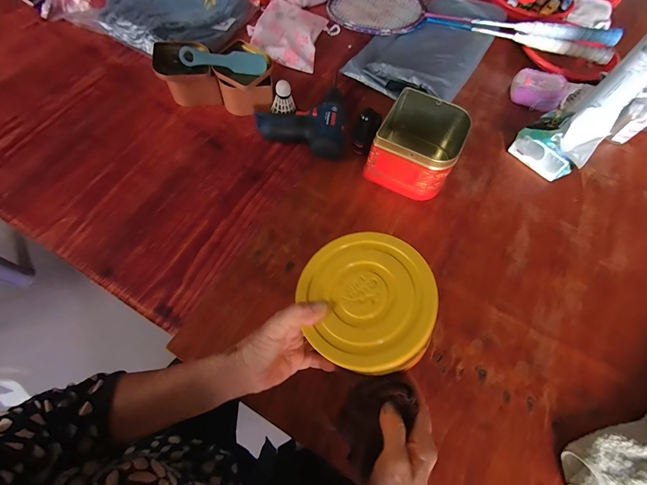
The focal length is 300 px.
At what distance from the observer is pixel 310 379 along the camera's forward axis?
0.400m

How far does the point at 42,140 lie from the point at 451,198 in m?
0.745

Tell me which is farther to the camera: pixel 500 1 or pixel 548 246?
pixel 500 1

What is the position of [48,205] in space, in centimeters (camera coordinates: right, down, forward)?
(-45.0, -6.1, 49.5)

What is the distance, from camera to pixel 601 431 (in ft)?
1.257

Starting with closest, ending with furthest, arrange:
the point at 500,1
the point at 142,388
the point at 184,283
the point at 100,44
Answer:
the point at 142,388 < the point at 184,283 < the point at 100,44 < the point at 500,1

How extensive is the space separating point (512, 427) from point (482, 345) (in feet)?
0.334

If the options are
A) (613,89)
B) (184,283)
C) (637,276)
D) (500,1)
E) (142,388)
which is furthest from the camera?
(500,1)

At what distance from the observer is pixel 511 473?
0.367m

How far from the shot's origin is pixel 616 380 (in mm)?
419

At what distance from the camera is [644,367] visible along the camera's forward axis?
16.95 inches

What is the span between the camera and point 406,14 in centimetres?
74.7

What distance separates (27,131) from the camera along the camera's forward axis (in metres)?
0.547

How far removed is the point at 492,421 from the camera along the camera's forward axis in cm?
39.1

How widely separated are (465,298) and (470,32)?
661mm

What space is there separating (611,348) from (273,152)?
2.043 feet

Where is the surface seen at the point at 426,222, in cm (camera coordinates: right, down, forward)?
(17.7, -3.4, 51.9)

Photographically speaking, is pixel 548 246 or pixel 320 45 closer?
pixel 548 246

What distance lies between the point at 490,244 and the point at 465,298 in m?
0.108

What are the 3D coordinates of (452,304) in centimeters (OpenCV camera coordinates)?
(19.7, 9.6, 46.4)

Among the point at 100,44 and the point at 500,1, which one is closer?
the point at 100,44

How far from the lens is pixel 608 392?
40.9cm

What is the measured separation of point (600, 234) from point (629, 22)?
0.818 m
